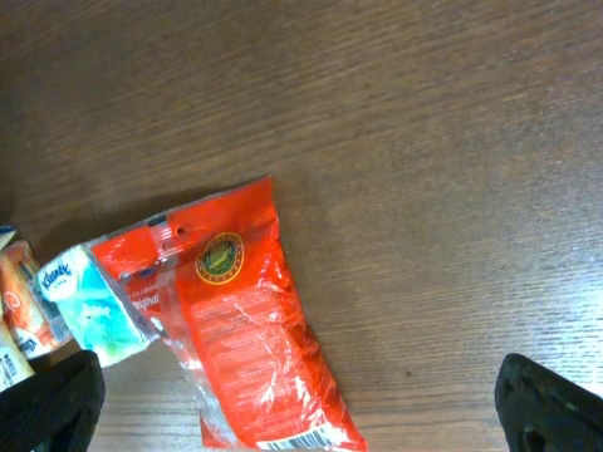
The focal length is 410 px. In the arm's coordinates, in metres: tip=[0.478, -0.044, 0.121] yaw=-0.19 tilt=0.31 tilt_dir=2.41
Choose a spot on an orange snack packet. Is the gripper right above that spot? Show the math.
Orange snack packet: at (40, 333)
Spot straight below the gripper: (364, 228)
Offset right in the picture ≈ -0.206 m
Offset up in the picture ≈ -0.083 m
Picture right, in the arm's axes = (cos(yaw), sin(yaw)) = (cos(-0.19), sin(-0.19)) = (0.982, -0.189)
Picture up, in the arm's axes = (-sin(yaw), cos(yaw)) = (0.189, 0.982)
Move = offset right × picture right + offset up × picture up = -0.206 × (0.982, -0.189) + (-0.083) × (0.189, 0.982) = (-0.218, -0.043) m
New position = tip + move = (0.478, -0.044) + (-0.218, -0.043) = (0.260, -0.087) m
Distance to move = √((-0.218)² + (-0.043)²) = 0.222 m
Lined up (within 0.02 m)? 0.222 ≥ 0.02, so no
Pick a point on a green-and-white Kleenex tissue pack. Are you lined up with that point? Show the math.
Green-and-white Kleenex tissue pack: at (113, 332)
Spot straight below the gripper: (364, 228)
Offset right in the picture ≈ -0.139 m
Offset up in the picture ≈ -0.066 m
Picture right, in the arm's axes = (cos(yaw), sin(yaw)) = (cos(-0.19), sin(-0.19)) = (0.982, -0.189)
Picture up, in the arm's axes = (-sin(yaw), cos(yaw)) = (0.189, 0.982)
Move = offset right × picture right + offset up × picture up = -0.139 × (0.982, -0.189) + (-0.066) × (0.189, 0.982) = (-0.149, -0.039) m
New position = tip + move = (0.478, -0.044) + (-0.149, -0.039) = (0.329, -0.083) m
Distance to move = √((-0.149)² + (-0.039)²) = 0.154 m
Lined up (within 0.02 m)? 0.154 ≥ 0.02, so no
